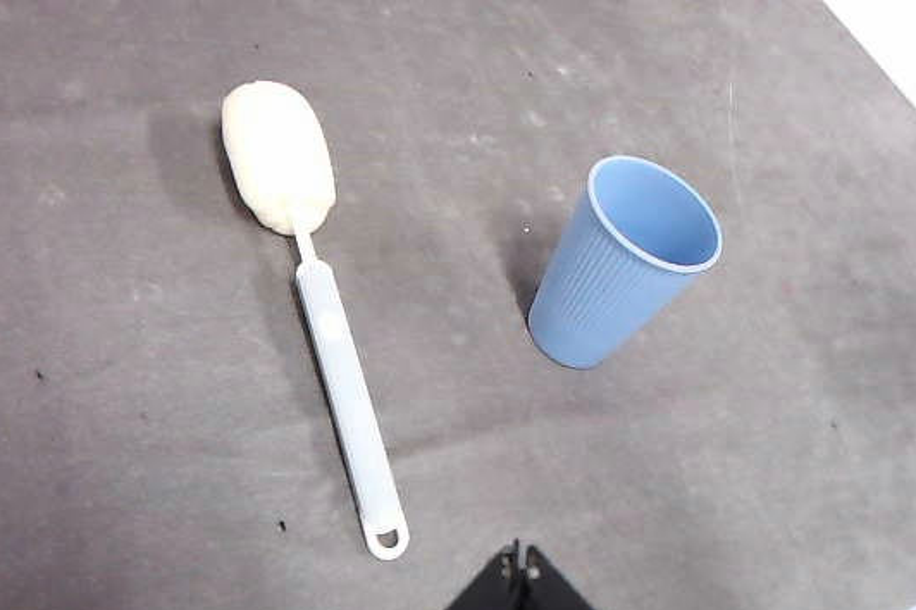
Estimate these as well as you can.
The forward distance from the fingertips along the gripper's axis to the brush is 27.1cm.
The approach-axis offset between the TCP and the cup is 28.3cm.
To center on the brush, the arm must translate left.
